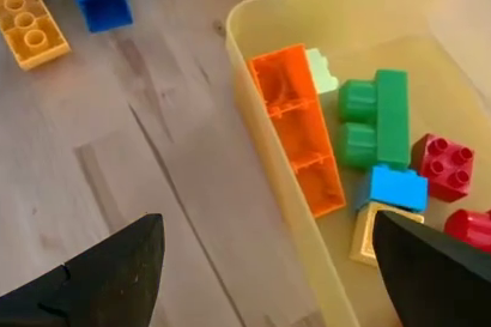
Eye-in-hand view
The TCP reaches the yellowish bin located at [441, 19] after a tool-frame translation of 14 cm right, 6 cm up and 21 cm forward.
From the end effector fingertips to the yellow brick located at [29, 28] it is 23 cm.
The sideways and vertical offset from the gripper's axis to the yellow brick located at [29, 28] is 15 cm left and 5 cm up.
